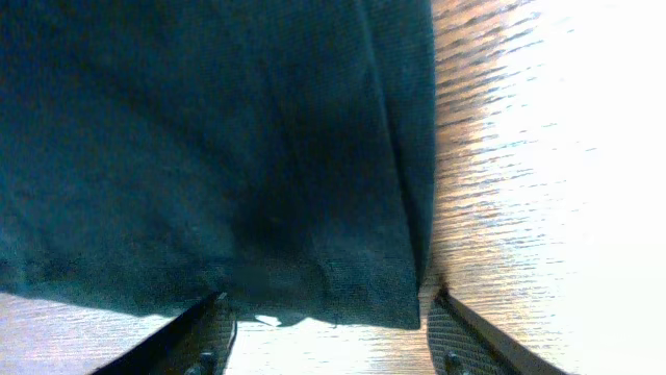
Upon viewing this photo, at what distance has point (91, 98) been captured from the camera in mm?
74

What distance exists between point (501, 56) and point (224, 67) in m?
0.049

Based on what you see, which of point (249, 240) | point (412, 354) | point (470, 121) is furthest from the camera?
point (412, 354)

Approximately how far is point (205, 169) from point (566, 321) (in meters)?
0.100

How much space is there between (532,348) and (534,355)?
0.149ft

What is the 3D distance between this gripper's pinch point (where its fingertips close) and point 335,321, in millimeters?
4

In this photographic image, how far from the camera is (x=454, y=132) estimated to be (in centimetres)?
6.5

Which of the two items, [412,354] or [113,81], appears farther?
[412,354]

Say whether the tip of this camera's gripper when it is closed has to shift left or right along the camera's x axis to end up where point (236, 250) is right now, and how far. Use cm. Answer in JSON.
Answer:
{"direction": "left", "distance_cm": 2.5}

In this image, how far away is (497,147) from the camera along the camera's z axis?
0.065 m

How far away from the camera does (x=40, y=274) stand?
11.8 cm

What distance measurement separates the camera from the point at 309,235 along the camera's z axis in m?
0.082

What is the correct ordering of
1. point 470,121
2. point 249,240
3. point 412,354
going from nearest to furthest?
point 470,121, point 249,240, point 412,354

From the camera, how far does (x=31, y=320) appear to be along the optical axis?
15.9 cm

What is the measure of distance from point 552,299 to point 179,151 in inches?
3.87

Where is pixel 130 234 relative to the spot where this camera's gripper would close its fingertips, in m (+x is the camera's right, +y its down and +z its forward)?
(-0.058, -0.021, 0.003)

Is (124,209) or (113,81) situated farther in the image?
(124,209)

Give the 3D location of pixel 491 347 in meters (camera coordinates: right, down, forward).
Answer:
(0.031, 0.031, 0.064)

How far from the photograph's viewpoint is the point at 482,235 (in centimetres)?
7.8

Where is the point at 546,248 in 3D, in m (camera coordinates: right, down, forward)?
(0.049, 0.014, 0.076)

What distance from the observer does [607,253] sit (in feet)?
0.242

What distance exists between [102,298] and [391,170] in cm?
11.1

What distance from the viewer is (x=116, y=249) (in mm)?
103

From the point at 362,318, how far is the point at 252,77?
0.222 feet

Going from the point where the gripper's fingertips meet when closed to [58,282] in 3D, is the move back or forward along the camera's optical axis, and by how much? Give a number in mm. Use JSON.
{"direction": "forward", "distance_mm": 23}

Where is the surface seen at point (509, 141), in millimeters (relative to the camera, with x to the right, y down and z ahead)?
(34, -9, 64)

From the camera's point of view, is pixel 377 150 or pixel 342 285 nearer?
pixel 377 150
